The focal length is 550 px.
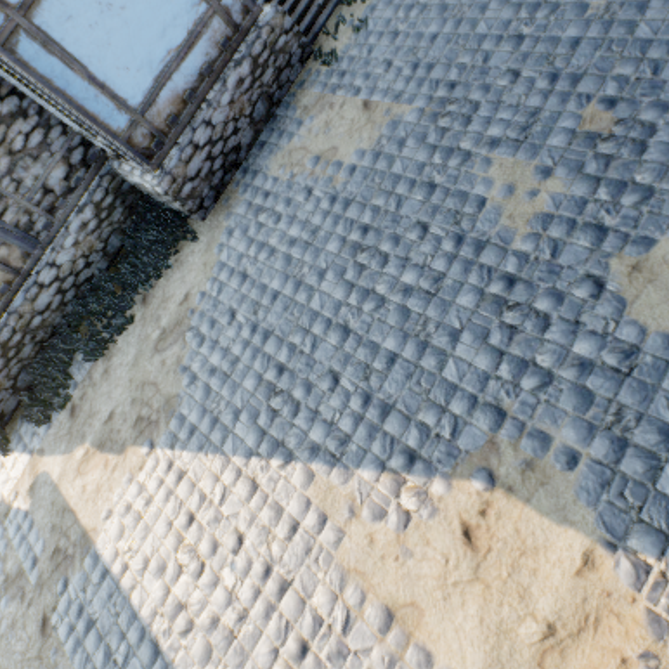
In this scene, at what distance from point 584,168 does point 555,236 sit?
0.80 meters

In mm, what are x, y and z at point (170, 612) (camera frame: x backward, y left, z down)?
(-6305, 1795, 3001)

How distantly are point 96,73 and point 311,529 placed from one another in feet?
20.2

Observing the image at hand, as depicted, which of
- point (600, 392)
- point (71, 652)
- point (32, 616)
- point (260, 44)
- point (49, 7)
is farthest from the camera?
point (260, 44)

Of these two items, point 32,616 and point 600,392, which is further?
point 32,616

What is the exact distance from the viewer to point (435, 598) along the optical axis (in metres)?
4.93

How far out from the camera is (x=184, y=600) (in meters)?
6.27

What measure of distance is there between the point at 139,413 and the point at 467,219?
16.6 feet

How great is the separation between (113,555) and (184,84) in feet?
21.0

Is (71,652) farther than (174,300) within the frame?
No

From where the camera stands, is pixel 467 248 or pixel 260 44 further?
pixel 260 44

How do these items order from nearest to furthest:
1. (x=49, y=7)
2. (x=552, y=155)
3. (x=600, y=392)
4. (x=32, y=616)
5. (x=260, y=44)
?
(x=600, y=392) → (x=552, y=155) → (x=49, y=7) → (x=32, y=616) → (x=260, y=44)

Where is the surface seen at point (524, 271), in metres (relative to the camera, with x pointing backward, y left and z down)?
(-5.52, -1.89, -0.66)

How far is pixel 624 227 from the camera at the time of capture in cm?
515

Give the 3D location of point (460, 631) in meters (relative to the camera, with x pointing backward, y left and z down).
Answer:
(-4.75, -1.02, 2.39)

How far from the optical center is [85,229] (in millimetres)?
8945

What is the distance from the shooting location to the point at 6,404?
9.22 metres

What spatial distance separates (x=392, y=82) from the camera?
749cm

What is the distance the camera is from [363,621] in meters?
5.19

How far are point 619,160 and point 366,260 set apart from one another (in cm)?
284

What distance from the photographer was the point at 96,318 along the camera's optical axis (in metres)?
8.87

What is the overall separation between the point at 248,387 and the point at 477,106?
14.5 ft

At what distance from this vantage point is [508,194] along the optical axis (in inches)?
233
